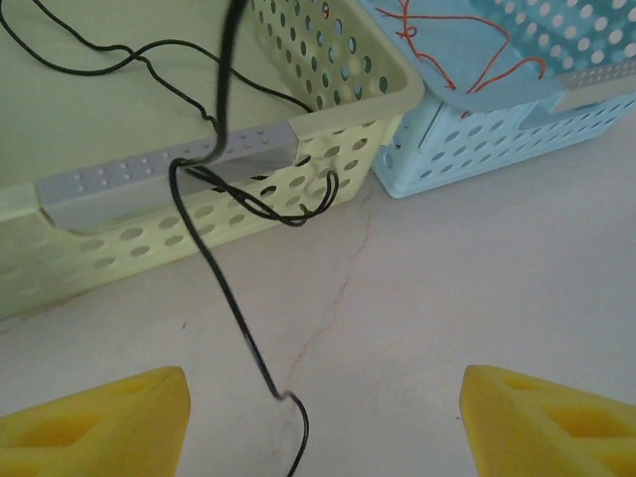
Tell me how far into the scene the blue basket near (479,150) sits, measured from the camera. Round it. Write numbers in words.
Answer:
Twenty-two centimetres
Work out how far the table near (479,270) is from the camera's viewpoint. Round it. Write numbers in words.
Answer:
Twenty-two centimetres
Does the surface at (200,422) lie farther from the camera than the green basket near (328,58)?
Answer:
No
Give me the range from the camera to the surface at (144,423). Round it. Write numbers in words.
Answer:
Seven centimetres
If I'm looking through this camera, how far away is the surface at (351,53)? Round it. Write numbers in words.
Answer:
Nineteen centimetres
